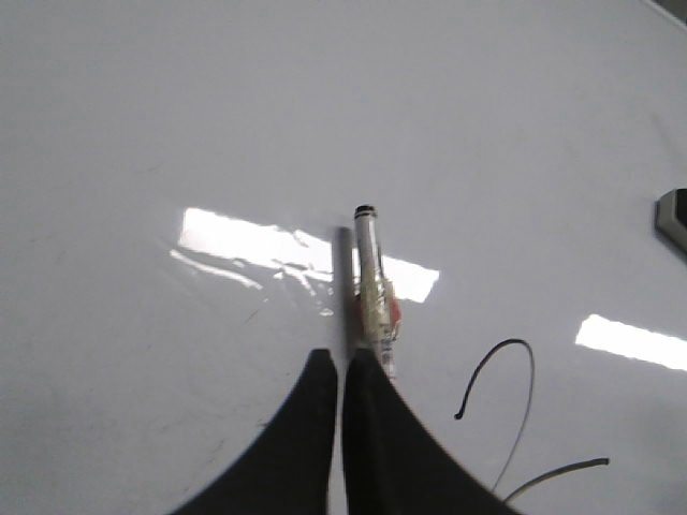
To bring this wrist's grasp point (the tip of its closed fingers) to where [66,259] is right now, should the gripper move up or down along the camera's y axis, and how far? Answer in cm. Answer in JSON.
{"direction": "up", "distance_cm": 2.2}

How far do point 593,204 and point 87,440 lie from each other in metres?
0.462

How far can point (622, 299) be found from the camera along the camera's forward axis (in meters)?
0.463

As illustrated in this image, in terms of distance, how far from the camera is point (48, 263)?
25.4 centimetres

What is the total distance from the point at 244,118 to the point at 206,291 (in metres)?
0.125

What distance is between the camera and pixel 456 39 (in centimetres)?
52.5

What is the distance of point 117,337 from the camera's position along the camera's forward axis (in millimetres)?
254

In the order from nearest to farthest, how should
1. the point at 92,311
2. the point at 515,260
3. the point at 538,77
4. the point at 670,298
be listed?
the point at 92,311
the point at 515,260
the point at 670,298
the point at 538,77

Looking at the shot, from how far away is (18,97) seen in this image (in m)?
0.281

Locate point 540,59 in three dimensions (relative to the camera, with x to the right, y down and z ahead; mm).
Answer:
(217, -196, 591)

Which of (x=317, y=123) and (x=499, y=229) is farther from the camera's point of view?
(x=499, y=229)

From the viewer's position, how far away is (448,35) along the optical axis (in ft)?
1.704

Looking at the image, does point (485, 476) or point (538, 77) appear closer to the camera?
point (485, 476)

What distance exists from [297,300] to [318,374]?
0.699 feet

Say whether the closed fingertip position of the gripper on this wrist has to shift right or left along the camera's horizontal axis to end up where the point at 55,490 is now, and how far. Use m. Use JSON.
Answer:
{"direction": "left", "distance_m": 0.117}

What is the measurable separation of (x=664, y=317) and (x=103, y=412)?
1.531 ft

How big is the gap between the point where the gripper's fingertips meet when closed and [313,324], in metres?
0.194

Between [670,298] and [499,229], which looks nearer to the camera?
[499,229]

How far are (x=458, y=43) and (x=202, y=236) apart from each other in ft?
1.150

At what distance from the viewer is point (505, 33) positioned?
57.8 centimetres

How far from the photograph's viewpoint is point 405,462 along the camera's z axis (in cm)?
7.2

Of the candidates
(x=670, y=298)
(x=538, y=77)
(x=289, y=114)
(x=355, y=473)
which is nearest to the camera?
(x=355, y=473)

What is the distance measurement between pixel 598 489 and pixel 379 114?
0.307 meters

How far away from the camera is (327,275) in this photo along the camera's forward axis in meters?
0.328

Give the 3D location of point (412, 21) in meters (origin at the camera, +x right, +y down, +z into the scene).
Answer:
(0.065, -0.202, 0.501)

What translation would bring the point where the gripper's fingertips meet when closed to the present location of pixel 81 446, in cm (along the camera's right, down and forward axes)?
(-11.2, 5.7, 11.1)

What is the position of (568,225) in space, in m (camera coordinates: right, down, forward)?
(0.200, -0.009, 0.475)
